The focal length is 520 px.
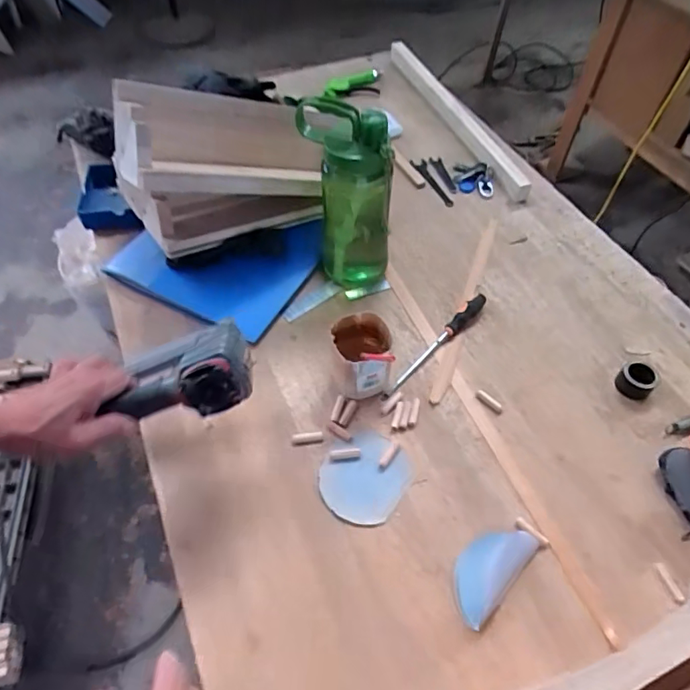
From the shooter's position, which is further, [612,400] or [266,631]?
[612,400]

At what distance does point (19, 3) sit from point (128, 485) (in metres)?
2.088

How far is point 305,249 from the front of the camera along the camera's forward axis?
2.708 ft

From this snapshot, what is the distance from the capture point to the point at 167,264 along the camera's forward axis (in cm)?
79.2

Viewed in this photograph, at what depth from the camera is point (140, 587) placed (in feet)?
4.186

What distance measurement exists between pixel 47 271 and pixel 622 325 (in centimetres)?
174.0

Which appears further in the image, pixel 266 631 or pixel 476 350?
pixel 476 350

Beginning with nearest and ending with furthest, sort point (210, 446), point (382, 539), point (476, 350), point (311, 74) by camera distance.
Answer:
point (382, 539)
point (210, 446)
point (476, 350)
point (311, 74)

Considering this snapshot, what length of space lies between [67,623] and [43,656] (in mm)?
78

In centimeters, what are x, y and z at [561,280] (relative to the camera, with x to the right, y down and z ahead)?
(35.4, -10.6, 84.6)

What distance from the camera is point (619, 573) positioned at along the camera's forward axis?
57.9 centimetres

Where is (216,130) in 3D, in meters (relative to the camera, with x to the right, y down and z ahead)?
(-0.185, -0.310, 0.748)

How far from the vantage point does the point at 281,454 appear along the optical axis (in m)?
0.657

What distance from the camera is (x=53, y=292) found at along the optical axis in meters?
1.736

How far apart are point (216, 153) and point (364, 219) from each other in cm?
23.9

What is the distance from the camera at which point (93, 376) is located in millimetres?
523

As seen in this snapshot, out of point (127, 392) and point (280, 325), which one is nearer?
point (127, 392)

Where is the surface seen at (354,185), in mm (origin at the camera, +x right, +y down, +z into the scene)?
(13, -210, 685)

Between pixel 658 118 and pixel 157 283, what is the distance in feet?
5.650

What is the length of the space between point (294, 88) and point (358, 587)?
100.8 centimetres

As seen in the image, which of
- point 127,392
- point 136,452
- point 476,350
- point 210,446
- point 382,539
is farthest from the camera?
point 136,452

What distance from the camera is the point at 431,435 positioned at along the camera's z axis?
0.682 metres

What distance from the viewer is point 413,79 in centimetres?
111.8
